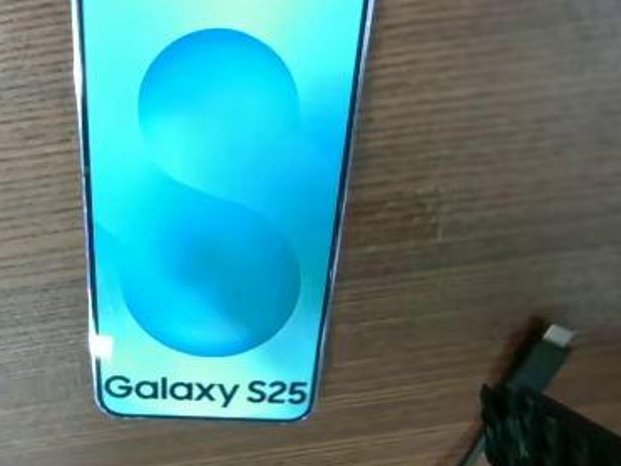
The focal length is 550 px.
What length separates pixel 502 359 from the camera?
0.20 meters

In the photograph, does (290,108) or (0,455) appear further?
(0,455)

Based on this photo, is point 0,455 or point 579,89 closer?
point 579,89

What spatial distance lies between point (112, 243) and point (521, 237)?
4.84 inches

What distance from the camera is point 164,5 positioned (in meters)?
0.12

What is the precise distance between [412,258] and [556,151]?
0.05 metres

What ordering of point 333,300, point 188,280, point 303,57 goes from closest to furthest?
point 303,57
point 188,280
point 333,300

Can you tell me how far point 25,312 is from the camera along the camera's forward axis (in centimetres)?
15.9

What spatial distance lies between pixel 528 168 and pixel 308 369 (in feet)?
0.29

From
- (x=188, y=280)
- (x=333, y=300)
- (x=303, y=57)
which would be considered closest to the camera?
(x=303, y=57)

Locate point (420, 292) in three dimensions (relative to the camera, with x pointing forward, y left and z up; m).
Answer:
(0.179, -0.034, -0.019)

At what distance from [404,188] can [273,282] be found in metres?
0.05

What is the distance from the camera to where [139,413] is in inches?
6.74

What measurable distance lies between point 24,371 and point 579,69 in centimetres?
18.9

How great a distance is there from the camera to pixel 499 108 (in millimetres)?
157

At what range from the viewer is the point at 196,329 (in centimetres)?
16.1

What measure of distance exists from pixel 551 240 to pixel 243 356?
4.02 inches

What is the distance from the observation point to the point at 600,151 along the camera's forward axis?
16.8 cm

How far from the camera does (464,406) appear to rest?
201 millimetres

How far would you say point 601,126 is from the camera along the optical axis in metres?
0.17

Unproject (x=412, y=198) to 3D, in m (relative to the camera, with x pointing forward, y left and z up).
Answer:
(0.164, -0.030, 0.010)

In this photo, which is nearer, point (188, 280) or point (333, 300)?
point (188, 280)

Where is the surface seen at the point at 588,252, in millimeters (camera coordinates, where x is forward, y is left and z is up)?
(182, -87, -6)
